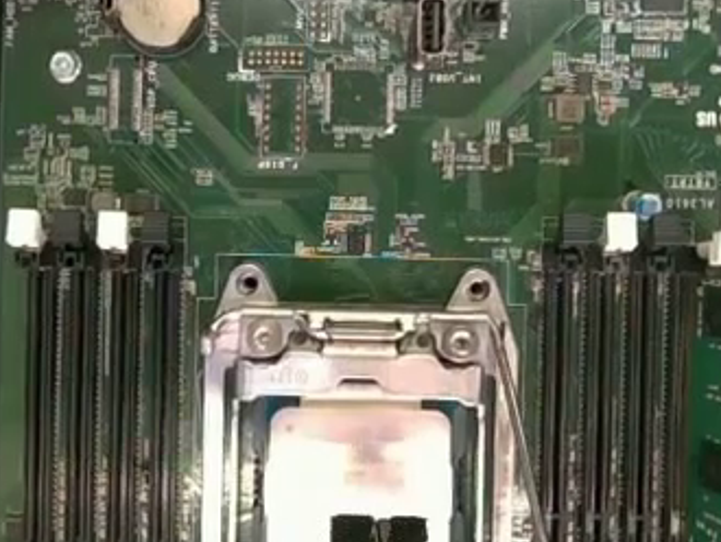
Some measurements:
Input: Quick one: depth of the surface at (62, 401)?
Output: 0.209 m
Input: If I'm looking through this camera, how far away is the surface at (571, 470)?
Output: 0.214 m
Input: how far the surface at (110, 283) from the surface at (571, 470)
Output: 0.120 m
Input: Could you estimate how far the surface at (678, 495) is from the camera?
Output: 0.211 m
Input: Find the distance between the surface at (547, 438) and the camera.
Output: 0.213 m
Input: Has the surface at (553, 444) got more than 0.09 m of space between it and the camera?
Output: Yes
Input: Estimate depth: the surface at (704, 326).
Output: 0.201 m
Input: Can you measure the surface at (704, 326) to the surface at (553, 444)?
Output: 0.045 m
